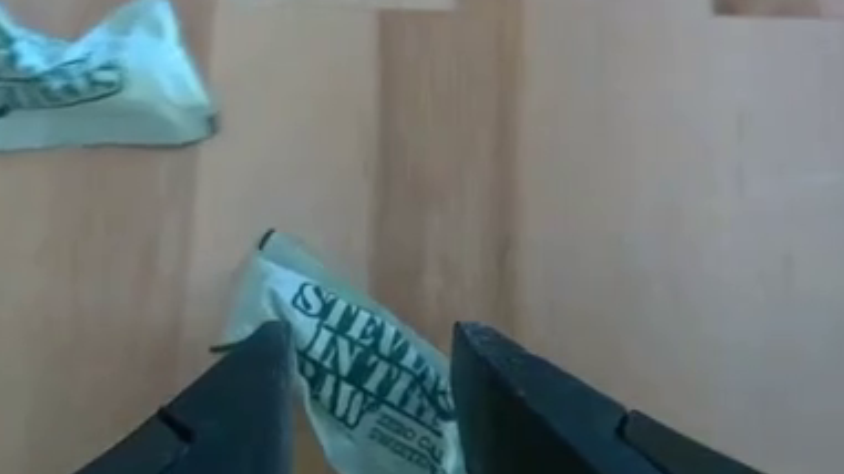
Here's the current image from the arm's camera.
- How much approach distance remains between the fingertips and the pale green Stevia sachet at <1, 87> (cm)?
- about 3.1 cm
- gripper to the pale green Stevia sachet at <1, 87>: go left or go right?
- left
